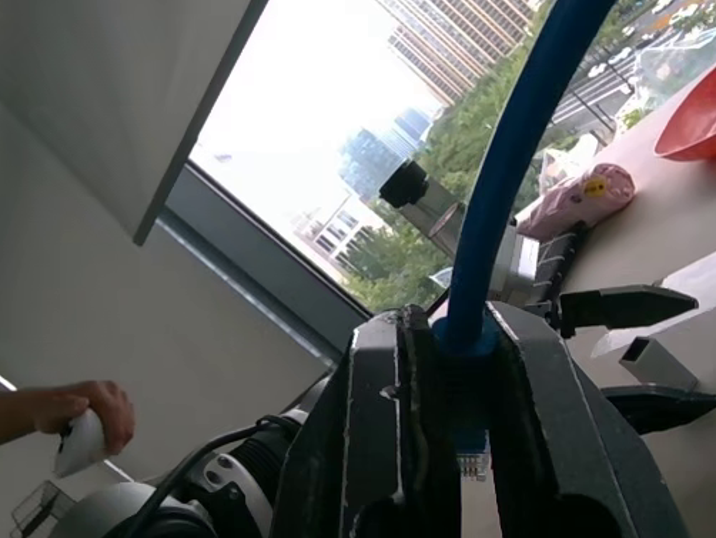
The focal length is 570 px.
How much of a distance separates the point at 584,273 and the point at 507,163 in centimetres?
49.0

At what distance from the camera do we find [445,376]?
3.15 inches

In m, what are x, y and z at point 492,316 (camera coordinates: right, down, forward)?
(0.021, 0.007, 0.086)

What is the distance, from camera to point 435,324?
3.33 inches

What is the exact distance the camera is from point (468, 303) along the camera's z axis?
7.6cm

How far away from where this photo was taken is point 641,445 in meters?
0.062

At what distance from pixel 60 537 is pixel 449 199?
0.559 m

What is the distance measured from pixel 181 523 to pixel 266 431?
0.248 feet

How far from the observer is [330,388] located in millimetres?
75

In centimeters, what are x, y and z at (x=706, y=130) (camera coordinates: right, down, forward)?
(31.1, -12.3, 48.2)

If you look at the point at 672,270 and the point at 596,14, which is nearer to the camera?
the point at 596,14

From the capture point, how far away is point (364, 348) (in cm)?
7.9

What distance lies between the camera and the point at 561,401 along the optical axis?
65 millimetres

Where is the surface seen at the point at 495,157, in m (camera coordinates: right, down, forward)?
(0.016, -0.013, 0.065)

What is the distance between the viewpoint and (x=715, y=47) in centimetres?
70.4

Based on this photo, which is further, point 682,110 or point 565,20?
point 682,110

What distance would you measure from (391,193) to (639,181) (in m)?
0.296

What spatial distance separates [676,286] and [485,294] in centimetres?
34.6

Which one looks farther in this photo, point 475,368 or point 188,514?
point 188,514

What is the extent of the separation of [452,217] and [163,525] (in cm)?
52.1

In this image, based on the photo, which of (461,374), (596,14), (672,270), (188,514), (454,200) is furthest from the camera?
(454,200)

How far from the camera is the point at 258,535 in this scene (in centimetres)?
27.6

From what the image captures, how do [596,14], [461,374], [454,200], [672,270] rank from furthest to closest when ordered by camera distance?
[454,200]
[672,270]
[461,374]
[596,14]
